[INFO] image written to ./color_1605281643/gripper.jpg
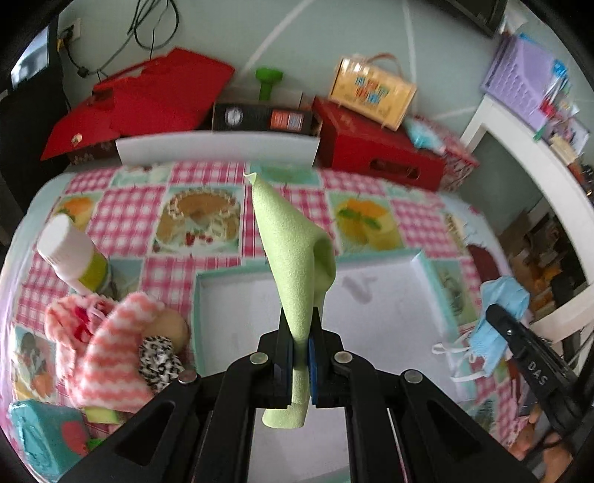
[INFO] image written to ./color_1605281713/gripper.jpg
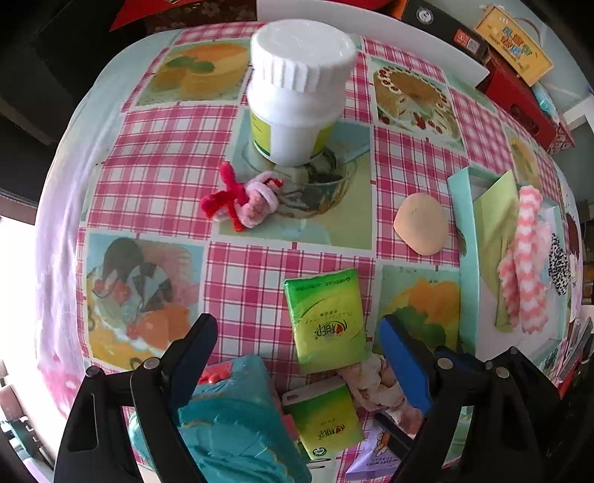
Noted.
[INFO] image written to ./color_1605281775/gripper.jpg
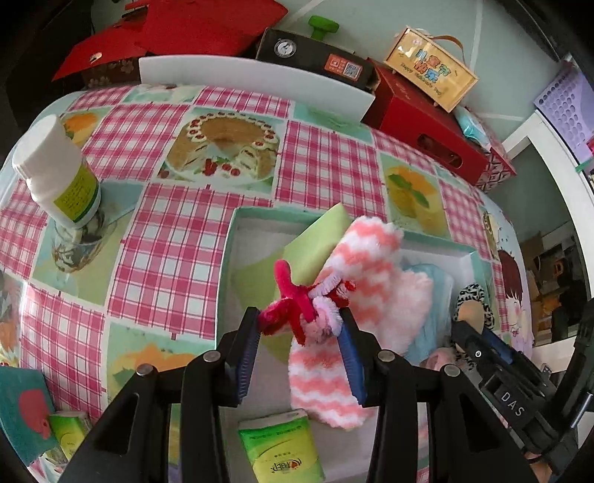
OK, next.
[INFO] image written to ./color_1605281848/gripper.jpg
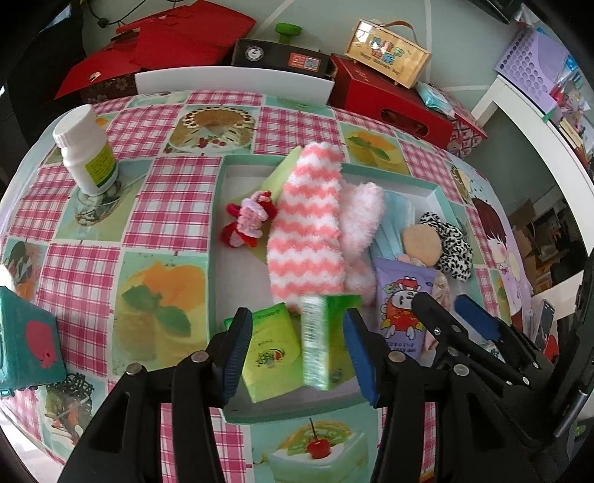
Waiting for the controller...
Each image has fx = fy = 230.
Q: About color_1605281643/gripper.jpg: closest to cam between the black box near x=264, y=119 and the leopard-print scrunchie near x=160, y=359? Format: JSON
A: {"value": "leopard-print scrunchie"}
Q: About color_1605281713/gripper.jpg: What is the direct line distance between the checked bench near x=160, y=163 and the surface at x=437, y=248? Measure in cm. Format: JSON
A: {"value_cm": 23.7}
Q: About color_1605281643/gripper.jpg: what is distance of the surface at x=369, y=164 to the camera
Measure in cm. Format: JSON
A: {"value_cm": 45.8}
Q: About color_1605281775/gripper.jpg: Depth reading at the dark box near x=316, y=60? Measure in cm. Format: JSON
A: {"value_cm": 24.4}
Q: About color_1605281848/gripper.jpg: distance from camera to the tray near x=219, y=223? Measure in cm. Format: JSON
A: {"value_cm": 19.1}
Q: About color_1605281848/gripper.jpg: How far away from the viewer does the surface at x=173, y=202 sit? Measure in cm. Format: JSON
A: {"value_cm": 20.3}
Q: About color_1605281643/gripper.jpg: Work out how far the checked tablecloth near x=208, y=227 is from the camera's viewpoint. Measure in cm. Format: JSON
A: {"value_cm": 27.4}
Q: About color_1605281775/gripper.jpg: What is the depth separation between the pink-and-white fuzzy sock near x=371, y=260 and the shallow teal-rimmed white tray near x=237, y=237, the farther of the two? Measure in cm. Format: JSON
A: {"value_cm": 3.3}
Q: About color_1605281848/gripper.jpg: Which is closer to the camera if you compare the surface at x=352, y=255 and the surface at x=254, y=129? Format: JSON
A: {"value": "surface at x=352, y=255"}
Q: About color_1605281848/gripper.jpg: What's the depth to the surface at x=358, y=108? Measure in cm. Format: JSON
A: {"value_cm": 40.9}
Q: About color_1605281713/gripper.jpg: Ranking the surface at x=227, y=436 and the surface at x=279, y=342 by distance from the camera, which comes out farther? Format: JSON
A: {"value": "surface at x=279, y=342"}
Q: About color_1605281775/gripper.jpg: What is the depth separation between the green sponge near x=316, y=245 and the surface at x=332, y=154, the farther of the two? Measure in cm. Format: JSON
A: {"value_cm": 8.8}
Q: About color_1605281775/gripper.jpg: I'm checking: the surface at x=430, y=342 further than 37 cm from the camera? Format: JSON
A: {"value": false}
